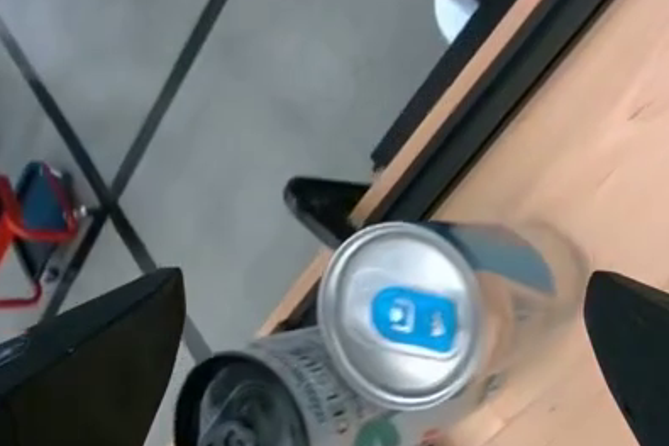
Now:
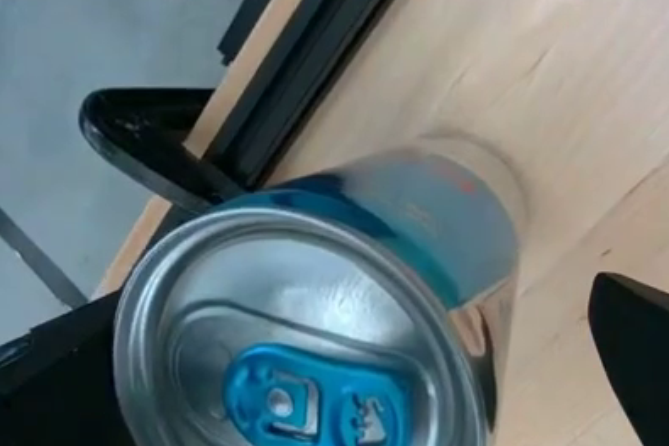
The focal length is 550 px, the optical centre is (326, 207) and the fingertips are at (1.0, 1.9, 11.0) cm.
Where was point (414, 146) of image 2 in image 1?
[501, 224]
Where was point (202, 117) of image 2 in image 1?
[361, 202]
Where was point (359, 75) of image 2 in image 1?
[473, 183]
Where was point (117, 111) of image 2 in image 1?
[306, 191]
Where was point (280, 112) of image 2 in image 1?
[416, 202]
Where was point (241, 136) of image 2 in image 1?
[388, 215]
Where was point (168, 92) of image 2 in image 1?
[339, 184]
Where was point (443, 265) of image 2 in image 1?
[477, 255]
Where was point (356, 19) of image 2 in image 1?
[473, 145]
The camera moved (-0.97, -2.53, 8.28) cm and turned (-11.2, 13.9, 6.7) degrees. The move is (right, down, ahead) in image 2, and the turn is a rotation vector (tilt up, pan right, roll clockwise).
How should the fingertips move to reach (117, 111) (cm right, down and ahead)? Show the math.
In image 1: (306, 191)
Lens distortion: small
Without the rotation = (306, 191) rotated by (11.2, -13.9, -6.7) degrees = (158, 89)
Shift in x = 158 − 117 = 41 px
Pixels from centre = 158 − 326 = -168 px
Depth = (focal length × move right − pixels from centre × move ahead) ÷ shift = (550 × (-0.97) − (-168) × 8.28) ÷ 41 = (-533.5 − (-1391.04)) ÷ 41 = 857.54 ÷ 41 = 20.9 cm
Right of the camera = (x − centre x) × depth ÷ focal length = (117 − 326) × 20.9 ÷ 550 = -7.9 cm
Down from the camera = (y − centre y) × depth ÷ focal length = (111 − 207) × 20.9 ÷ 550 = -3.6 cm
From the fingertips = (right, down, depth) − fingertips = (-7.9, -3.6, 20.9) − (1.0, 1.9, 11.0) = (-8.9, -5.5, 9.9) cm
Between the fingers? no
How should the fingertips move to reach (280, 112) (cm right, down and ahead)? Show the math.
In image 1: (416, 202)
Lens distortion: small
Without the rotation = (416, 202) rotated by (11.2, -13.9, -6.7) degrees = (274, 90)
Shift in y = 90 − 112 = -22 px
Pixels from centre = 90 − 207 = -117 px
Depth = (focal length × move down − pixels from centre × move ahead) ÷ shift = (550 × (-2.53) − (-117) × 8.28) ÷ (-22) = (-1391.5 − (-968.76)) ÷ (-22) = -422.74 ÷ (-22) = 19.2 cm
Right of the camera = (x − centre x) × depth ÷ focal length = (280 − 326) × 19.2 ÷ 550 = -1.6 cm
Down from the camera = (y − centre y) × depth ÷ focal length = (112 − 207) × 19.2 ÷ 550 = -3.3 cm
From the fingertips = (right, down, depth) − fingertips = (-1.6, -3.3, 19.2) − (1.0, 1.9, 11.0) = (-2.6, -5.2, 8.2) cm
Between the fingers? no
